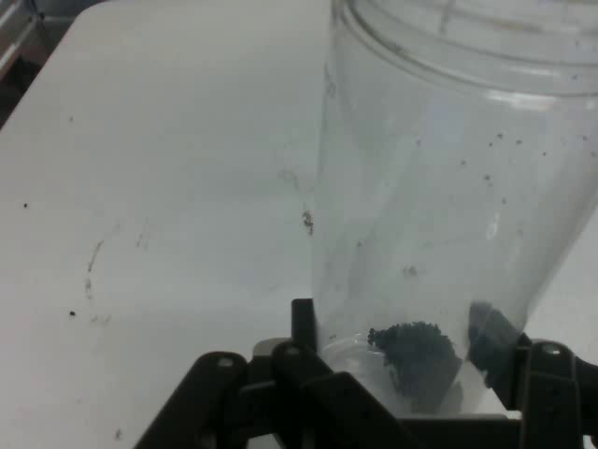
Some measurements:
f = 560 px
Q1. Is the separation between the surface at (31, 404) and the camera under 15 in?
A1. Yes

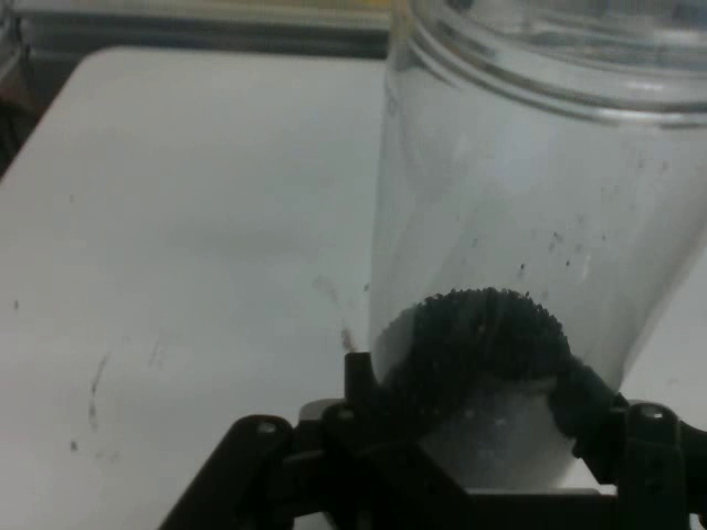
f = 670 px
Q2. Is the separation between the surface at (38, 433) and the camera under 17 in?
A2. Yes

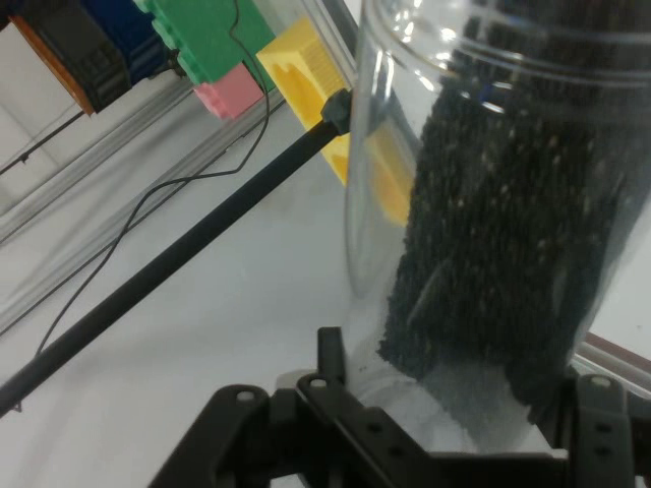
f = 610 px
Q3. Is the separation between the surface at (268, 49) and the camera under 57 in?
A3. Yes

